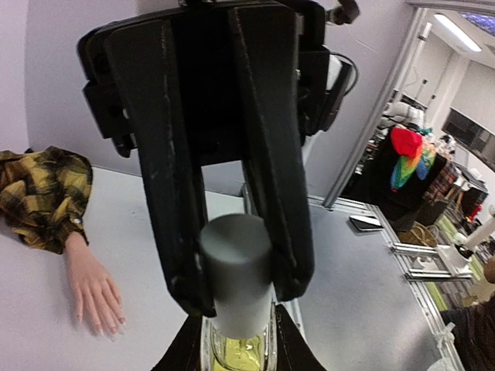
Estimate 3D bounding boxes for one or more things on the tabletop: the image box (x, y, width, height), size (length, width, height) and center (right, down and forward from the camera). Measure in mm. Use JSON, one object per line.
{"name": "mannequin hand", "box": [65, 233, 60, 102], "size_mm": [206, 89, 47], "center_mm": [-287, 183, 411]}

